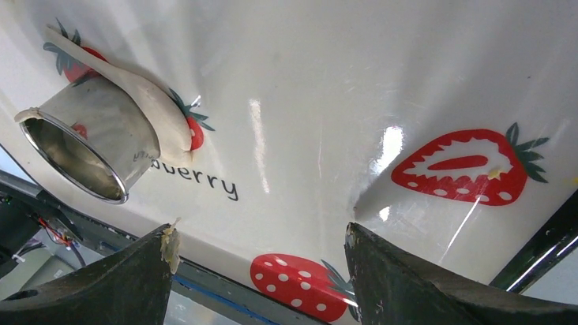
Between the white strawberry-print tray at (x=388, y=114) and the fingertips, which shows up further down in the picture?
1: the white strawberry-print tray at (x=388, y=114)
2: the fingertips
2
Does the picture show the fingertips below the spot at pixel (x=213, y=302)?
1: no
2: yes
1
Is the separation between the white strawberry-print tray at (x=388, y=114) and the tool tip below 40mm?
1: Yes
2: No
2
